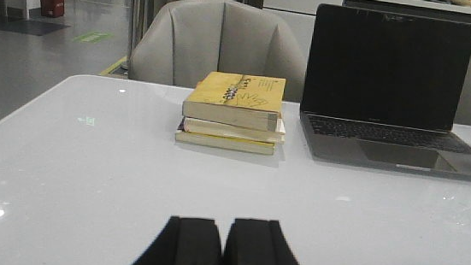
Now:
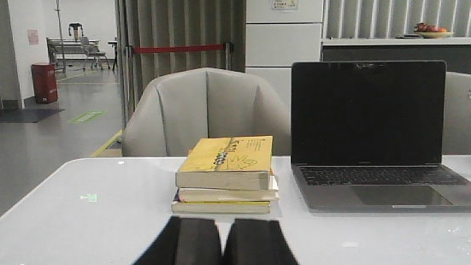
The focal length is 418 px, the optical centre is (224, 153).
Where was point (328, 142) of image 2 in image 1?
[341, 93]
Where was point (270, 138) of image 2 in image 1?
[283, 80]
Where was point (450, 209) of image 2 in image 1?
[452, 176]
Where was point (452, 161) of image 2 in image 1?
[462, 130]
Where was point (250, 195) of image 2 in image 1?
[256, 134]
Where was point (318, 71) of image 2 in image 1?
[344, 16]
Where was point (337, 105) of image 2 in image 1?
[357, 56]
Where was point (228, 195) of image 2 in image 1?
[234, 131]
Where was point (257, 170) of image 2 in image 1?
[267, 110]
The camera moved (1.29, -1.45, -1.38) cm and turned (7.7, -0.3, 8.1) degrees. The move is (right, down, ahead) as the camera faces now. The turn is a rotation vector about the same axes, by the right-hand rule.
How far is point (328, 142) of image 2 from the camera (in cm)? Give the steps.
Match in image 1: (341, 93)
Lens distortion: small
Corrected for the turn = (341, 93) rotated by (-7.7, 0.3, -8.1) degrees = (336, 134)
Shift in x = 336 - 328 = 8 px, too small to triangulate
Depth by eye: about 83.5 cm
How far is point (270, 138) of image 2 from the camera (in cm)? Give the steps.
Match in image 1: (283, 80)
Lens distortion: small
Corrected for the turn = (283, 80) rotated by (-7.7, 0.3, -8.1) degrees = (278, 129)
Shift in y = 129 - 138 = -9 px, too small to triangulate
Depth by eye: about 81.1 cm
